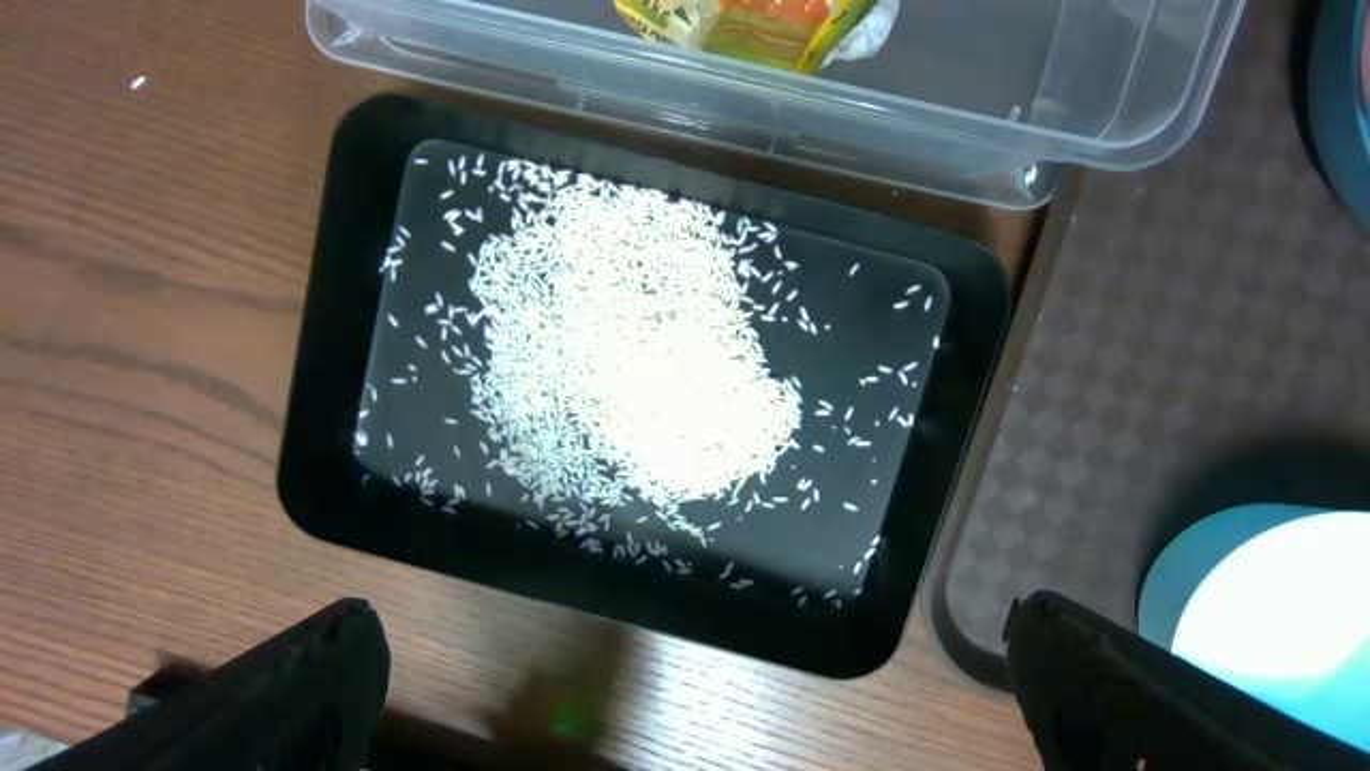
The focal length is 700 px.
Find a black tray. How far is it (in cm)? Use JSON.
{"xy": [478, 542], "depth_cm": 32.6}
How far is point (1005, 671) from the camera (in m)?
0.322
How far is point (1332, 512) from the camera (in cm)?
26.4
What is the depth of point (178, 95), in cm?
31.2
